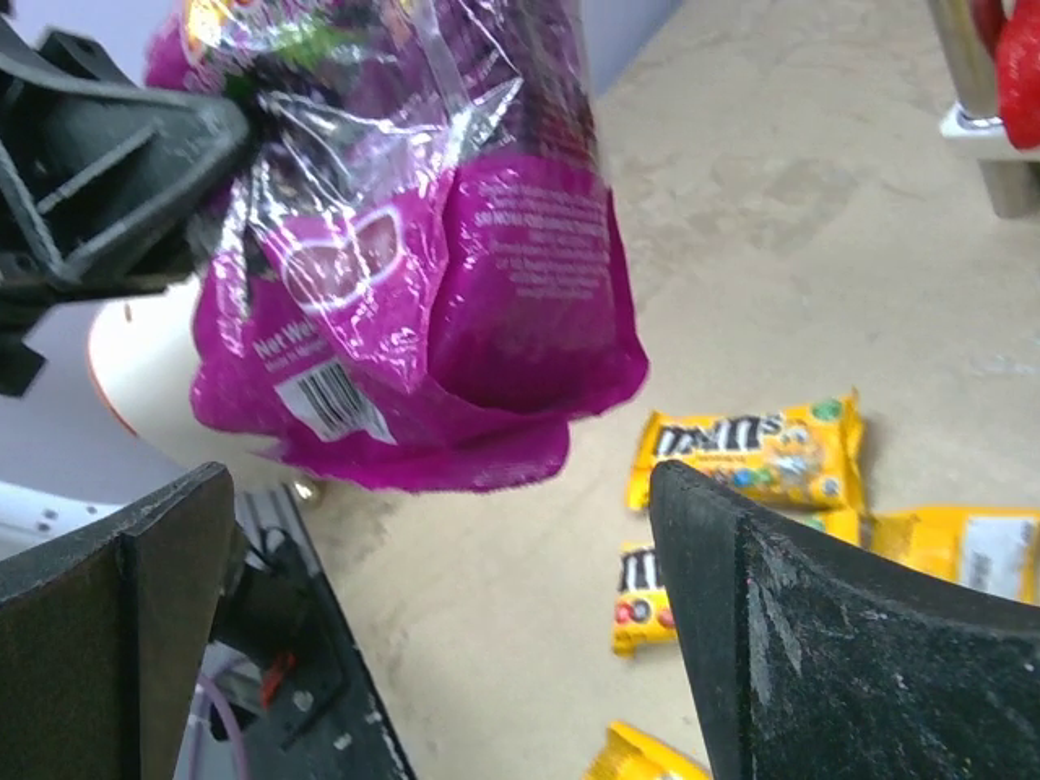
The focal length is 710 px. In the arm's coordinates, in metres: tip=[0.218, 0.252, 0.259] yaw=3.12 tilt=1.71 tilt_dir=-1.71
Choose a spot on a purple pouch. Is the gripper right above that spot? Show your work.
Purple pouch: at (418, 320)
Where the gripper would land: below the picture
Error right in the picture ≈ 0.012 m
Error up in the picture ≈ 0.023 m
Picture right, in the arm's axes = (cos(yaw), sin(yaw)) = (cos(3.12), sin(3.12)) = (-1.000, 0.022)
Picture up, in the arm's axes = (-sin(yaw), cos(yaw)) = (-0.022, -1.000)
Move = error right × picture right + error up × picture up = 0.012 × (-1.000, 0.022) + 0.023 × (-0.022, -1.000) = (-0.013, -0.023) m
New position = tip + move = (0.218, 0.252) + (-0.013, -0.023) = (0.205, 0.229) m
Length of the move = √((-0.013)² + (-0.023)²) = 0.026 m
Lined up (within 0.02 m)? 0.026 ≥ 0.02, so no
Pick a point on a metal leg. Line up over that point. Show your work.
Metal leg: at (1011, 182)
Where the gripper would land: below the picture
Error right in the picture ≈ 0.197 m
Error up in the picture ≈ 0.244 m
Picture right, in the arm's axes = (cos(yaw), sin(yaw)) = (cos(3.12), sin(3.12)) = (-1.000, 0.022)
Picture up, in the arm's axes = (-sin(yaw), cos(yaw)) = (-0.022, -1.000)
Move = error right × picture right + error up × picture up = 0.197 × (-1.000, 0.022) + 0.244 × (-0.022, -1.000) = (-0.202, -0.240) m
New position = tip + move = (0.218, 0.252) + (-0.202, -0.240) = (0.016, 0.012) m
Length of the move = √((-0.202)² + (-0.240)²) = 0.314 m
Lined up to begin with (within 0.02 m)? 0.314 ≥ 0.02, so no
